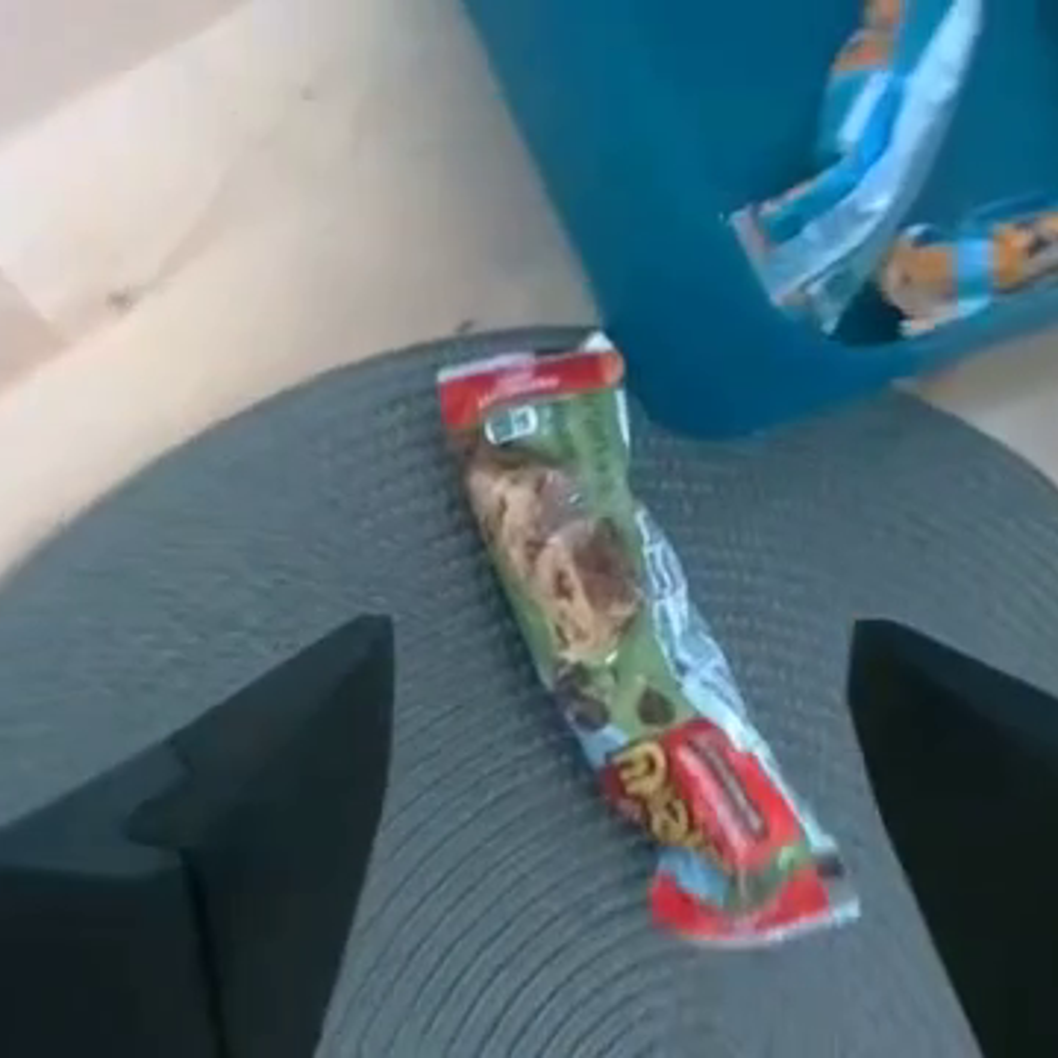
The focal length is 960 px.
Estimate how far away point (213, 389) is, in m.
0.206
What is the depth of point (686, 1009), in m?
0.198
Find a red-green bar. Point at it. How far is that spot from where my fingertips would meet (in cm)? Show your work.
Where the fingertips would meet: pixel (623, 692), depth ≈ 10.9 cm
Red-green bar: pixel (636, 686), depth ≈ 18.8 cm
Ahead = object depth - fingertip depth = 18.8 - 10.9 = 7.9 cm
Right of the fingertips ≈ 1.0 cm
Down from the fingertips ≈ 1.2 cm
Straight-line distance = √(ahead² + right² + down²) = √(7.9² + 1.0² + 1.2²) = 8.1 cm
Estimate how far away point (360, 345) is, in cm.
21.7
